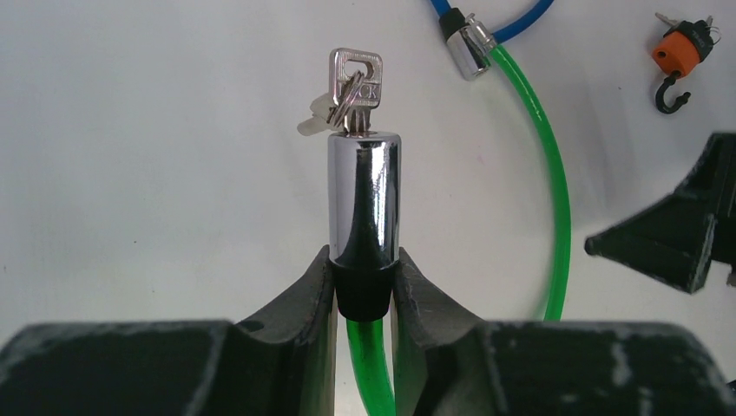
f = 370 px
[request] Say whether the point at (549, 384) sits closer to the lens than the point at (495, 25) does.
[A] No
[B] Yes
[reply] [B] Yes
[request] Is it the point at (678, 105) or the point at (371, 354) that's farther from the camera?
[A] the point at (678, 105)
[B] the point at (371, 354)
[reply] [A] the point at (678, 105)
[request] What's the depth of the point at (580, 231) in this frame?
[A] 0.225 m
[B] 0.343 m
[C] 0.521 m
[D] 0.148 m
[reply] [B] 0.343 m
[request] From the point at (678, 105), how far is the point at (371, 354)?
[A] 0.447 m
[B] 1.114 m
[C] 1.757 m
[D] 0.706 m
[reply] [A] 0.447 m
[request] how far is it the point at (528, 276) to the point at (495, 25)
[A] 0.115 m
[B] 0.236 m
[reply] [B] 0.236 m
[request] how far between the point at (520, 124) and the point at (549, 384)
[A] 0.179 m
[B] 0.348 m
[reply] [B] 0.348 m
